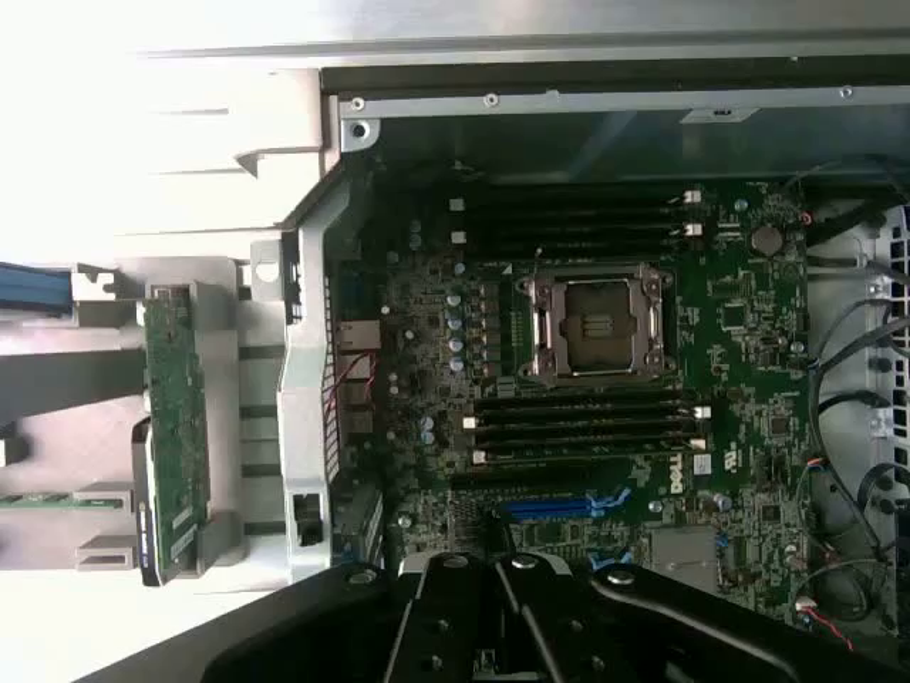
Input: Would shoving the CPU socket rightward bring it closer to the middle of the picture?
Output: no
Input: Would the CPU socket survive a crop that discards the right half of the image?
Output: no
